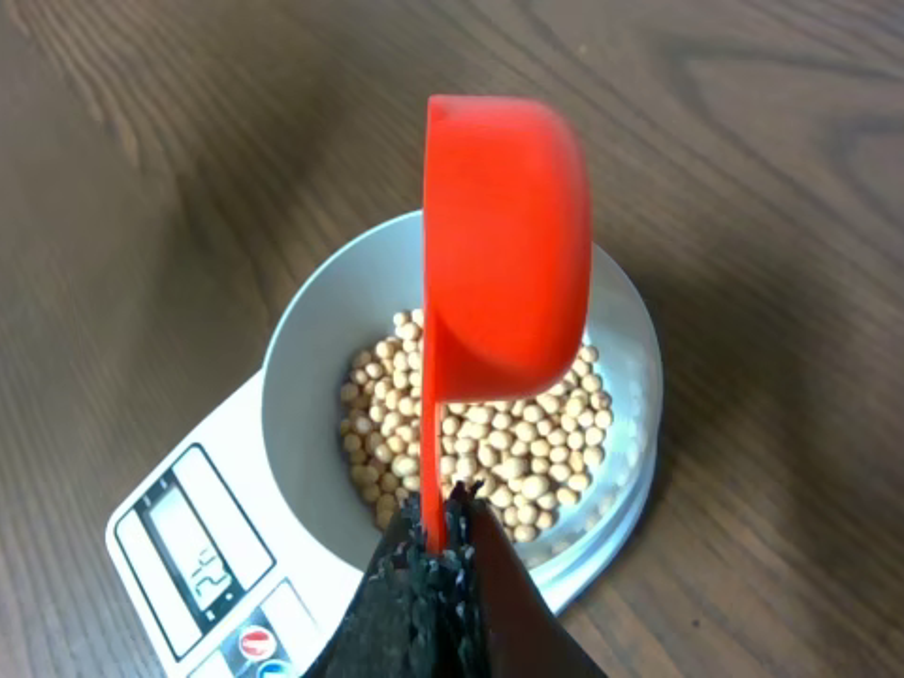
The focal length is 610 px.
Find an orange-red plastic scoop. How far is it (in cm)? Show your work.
Location: (503, 170)
Edge pixels: (424, 324), (582, 326)
Size in pixels = √((582 - 424)² + (326 - 324)²) = 158 px
Actual size ≈ 2.7 cm
Depth = focal length × actual size / size in pixels = 610 × 2.7 / 158 = 10.4 cm
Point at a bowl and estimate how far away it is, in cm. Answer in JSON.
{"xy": [366, 285], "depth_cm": 21.7}
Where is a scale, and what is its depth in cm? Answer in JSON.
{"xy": [240, 590], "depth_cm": 23.4}
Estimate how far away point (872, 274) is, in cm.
24.3
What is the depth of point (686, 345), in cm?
25.0
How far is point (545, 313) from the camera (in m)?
0.097
